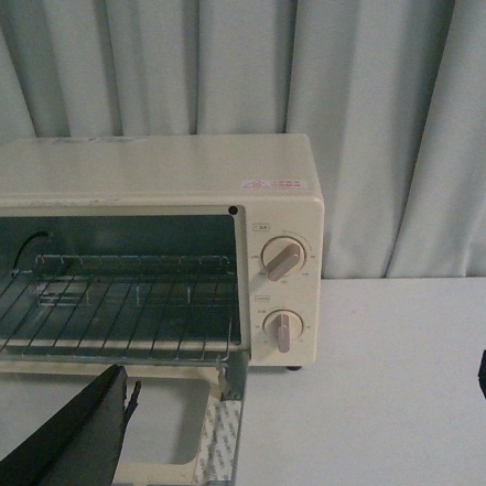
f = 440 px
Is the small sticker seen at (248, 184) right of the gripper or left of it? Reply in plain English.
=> The side of the gripper that the small sticker seen at (248, 184) is on is the left.
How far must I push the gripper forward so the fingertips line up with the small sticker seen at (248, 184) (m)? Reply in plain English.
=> The small sticker seen at (248, 184) lies ahead of the gripper tips, along the gripper axis, by 0.263 metres.
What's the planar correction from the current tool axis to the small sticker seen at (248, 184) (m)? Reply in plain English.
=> The in-plane displacement from the gripper axis to the small sticker seen at (248, 184) amounts to 0.011 metres to the left and 0.047 metres down.
